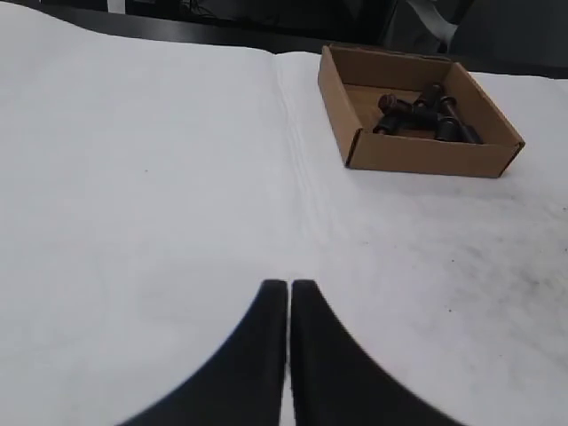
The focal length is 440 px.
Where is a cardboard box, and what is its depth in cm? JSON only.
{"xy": [353, 77], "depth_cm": 47.3}
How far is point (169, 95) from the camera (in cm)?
40.3
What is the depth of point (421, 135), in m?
0.428
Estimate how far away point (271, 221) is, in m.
0.308
